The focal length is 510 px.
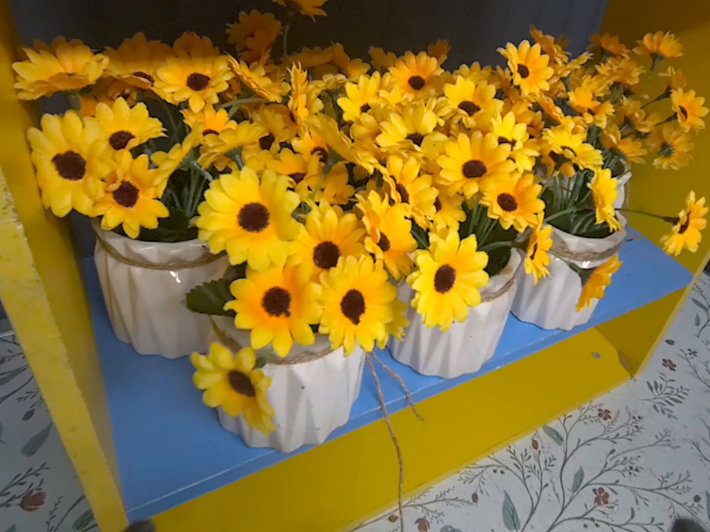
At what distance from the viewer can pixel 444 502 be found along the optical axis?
428 millimetres

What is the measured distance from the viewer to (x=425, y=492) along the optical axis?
433 millimetres

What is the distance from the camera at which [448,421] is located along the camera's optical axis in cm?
47.0

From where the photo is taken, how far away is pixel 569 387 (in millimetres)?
511

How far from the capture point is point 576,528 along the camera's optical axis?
417mm

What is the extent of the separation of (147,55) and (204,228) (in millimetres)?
129

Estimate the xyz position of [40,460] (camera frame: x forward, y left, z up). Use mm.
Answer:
(436, 243, -143)

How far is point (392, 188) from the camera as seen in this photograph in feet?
0.77

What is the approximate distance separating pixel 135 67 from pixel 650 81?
37.8 cm

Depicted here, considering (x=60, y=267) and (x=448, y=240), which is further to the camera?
(x=60, y=267)

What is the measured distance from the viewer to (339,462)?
0.44 m

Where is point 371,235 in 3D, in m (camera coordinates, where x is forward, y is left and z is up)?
(0.214, -0.008, 0.012)

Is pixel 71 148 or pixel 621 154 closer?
pixel 71 148

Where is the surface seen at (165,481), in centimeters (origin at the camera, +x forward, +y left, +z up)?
(28.0, 9.6, -10.4)

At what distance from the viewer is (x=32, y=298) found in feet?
0.58

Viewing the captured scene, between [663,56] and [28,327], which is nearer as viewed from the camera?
[28,327]

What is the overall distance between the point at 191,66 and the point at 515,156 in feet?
0.58

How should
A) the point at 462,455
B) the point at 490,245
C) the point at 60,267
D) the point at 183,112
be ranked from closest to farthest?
the point at 60,267 → the point at 183,112 → the point at 490,245 → the point at 462,455

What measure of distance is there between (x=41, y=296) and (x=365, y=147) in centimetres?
14.2

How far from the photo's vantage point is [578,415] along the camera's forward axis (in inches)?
19.64

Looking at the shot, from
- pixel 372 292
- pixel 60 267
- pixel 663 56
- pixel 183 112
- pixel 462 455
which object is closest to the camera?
pixel 372 292

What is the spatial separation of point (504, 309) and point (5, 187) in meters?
0.26

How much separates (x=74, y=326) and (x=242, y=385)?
0.352 feet
